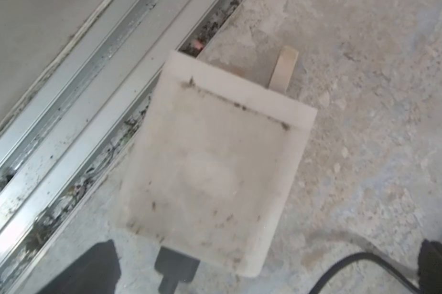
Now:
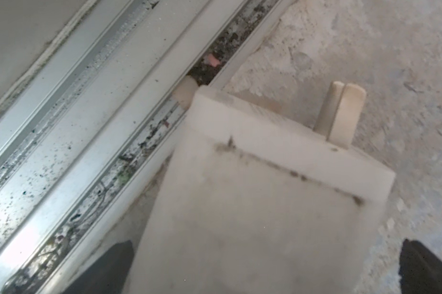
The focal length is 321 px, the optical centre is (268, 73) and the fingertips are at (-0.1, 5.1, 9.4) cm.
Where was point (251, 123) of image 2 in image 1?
[207, 68]
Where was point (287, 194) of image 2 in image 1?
[232, 119]
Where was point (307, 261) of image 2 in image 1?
[248, 170]
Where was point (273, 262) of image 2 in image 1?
[223, 169]
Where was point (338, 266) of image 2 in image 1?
[271, 175]
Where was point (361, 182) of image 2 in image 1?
[287, 112]
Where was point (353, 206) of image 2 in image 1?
[281, 130]
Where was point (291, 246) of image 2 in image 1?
[235, 158]
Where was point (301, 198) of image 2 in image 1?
[242, 123]
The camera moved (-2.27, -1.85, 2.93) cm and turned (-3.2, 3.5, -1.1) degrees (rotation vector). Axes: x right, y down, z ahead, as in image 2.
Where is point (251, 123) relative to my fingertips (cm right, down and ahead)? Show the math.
In image 1: (207, 68)
Lens distortion: small
Without the rotation = (207, 68) rotated by (3.2, -3.5, 1.1) degrees = (187, 48)
Disparity in y = 48 - 123 = -75 px
Pixels from centre = 48 - 73 = -25 px
Depth = (focal length * move down - pixels from centre * move ahead) / disparity = (321 * (-1.85) - (-25) * 2.93) / (-75) = (-593.85 - (-73.25)) / (-75) = -520.6 / (-75) = 6.9 cm
Right of the camera = (x - centre x) * depth / focal length = (251 - 268) * 6.9 / 321 = -0.4 cm
Down from the camera = (y - centre y) * depth / focal length = (123 - 73) * 6.9 / 321 = 1.1 cm
From the fingertips = (right, down, depth) - fingertips = (-0.4, 1.1, 6.9) - (-0.1, 5.1, 9.4) = (-0.3, -4.0, -2.5) cm
Would the fingertips close on that exact spot? no
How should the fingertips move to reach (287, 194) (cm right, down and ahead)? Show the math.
In image 1: (232, 119)
Lens distortion: small
Without the rotation = (232, 119) rotated by (3.2, -3.5, 1.1) degrees = (212, 100)
Disparity in y = 100 - 194 = -94 px
Pixels from centre = 100 - 73 = 27 px
Depth = (focal length * move down - pixels from centre * move ahead) / disparity = (321 * (-1.85) - 27 * 2.93) / (-94) = (-593.85 - 79.11) / (-94) = -672.96 / (-94) = 7.2 cm
Right of the camera: about 0.4 cm
Down from the camera: about 2.5 cm
From the fingertips = (right, down, depth) - fingertips = (0.4, 2.5, 7.2) - (-0.1, 5.1, 9.4) = (0.5, -2.6, -2.2) cm
Would the fingertips close on that exact spot? no
